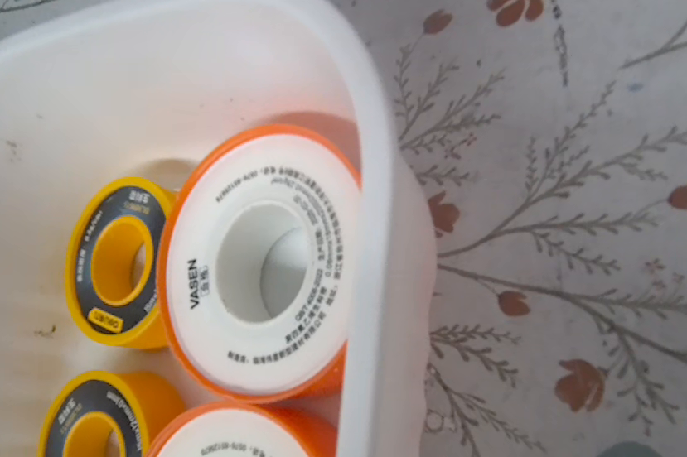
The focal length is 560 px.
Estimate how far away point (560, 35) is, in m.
0.15
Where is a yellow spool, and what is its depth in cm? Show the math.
Location: (113, 291)
Endpoints: (113, 345), (121, 178)
Apparent size = √((121 − 113)² + (345 − 178)²) = 167 px
Actual size ≈ 5.2 cm
Distance from the camera = focal length × actual size / apparent size = 560 × 5.2 / 167 = 17.4 cm
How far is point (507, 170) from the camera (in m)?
0.15
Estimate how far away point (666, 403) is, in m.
0.13
